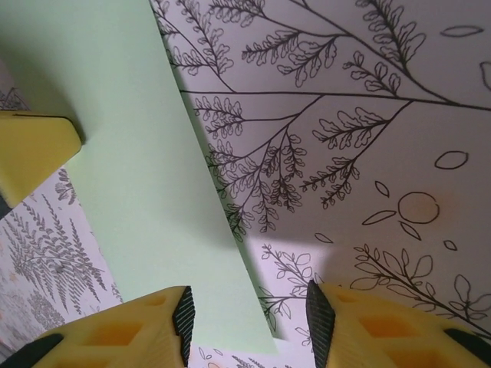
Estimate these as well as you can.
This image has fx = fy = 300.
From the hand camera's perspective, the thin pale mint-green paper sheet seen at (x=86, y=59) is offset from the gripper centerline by 6.7cm up.
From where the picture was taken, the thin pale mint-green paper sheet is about 12.0cm away.
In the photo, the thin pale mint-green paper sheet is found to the left of the gripper.
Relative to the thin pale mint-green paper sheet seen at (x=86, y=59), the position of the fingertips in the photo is lower.
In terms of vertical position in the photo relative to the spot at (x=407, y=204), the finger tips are further down.
